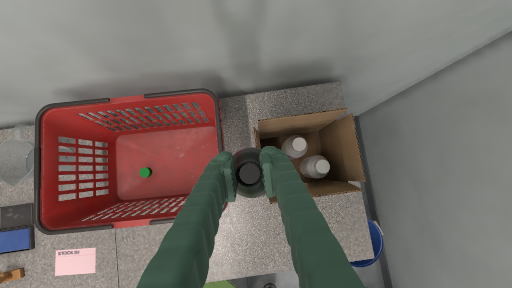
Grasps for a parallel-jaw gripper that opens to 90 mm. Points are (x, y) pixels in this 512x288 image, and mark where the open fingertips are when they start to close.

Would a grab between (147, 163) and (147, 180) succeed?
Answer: Yes

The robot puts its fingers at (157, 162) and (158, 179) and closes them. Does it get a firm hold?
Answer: No

